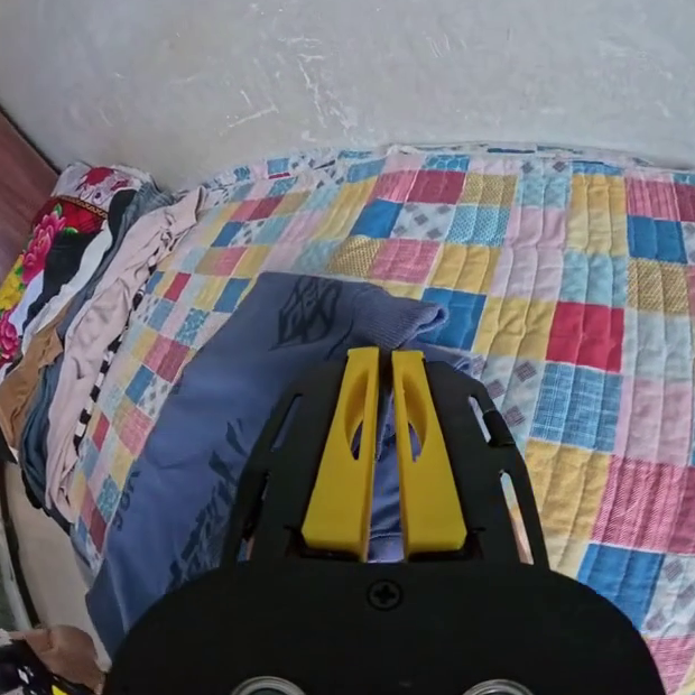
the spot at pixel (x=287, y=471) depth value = 7.3 centimetres
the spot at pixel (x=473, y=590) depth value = 4.2 centimetres
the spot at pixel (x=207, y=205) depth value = 79.8 centimetres
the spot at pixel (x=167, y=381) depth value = 51.8 centimetres
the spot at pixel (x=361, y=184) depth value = 50.1 centimetres
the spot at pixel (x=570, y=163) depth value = 32.9 centimetres
